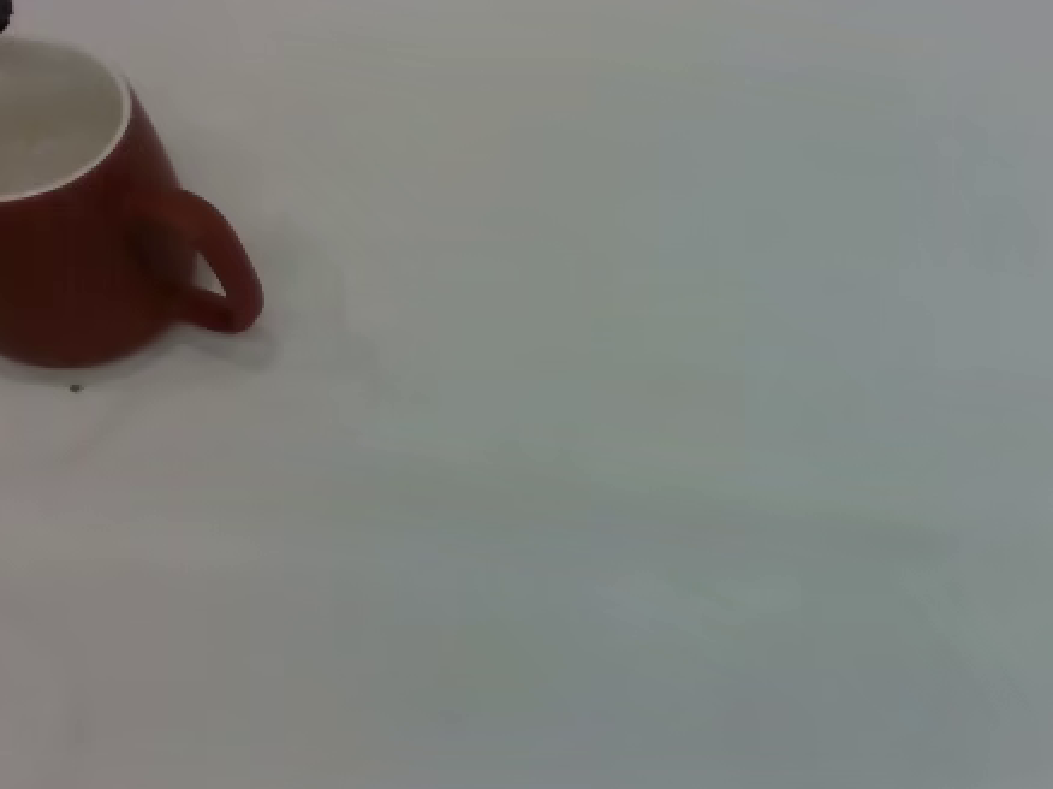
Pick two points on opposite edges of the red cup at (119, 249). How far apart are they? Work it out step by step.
True size ≈ 10.3 cm
Endpoints: (119, 75), (119, 357)
Size in pixels = 357 − 75 = 282 px
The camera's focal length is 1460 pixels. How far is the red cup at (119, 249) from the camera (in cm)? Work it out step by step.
Distance from the camera = focal length × true size ÷ size in pixels = 1460 × 10.3 ÷ 282 = 53.3 cm
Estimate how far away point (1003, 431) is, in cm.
57.6
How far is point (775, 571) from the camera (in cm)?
53.6
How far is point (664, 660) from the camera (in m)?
0.52
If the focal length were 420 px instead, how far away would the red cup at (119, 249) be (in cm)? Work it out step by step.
Distance from the camera = focal length × true size ÷ size in pixels = 420 × 10.3 ÷ 282 = 15.3 cm
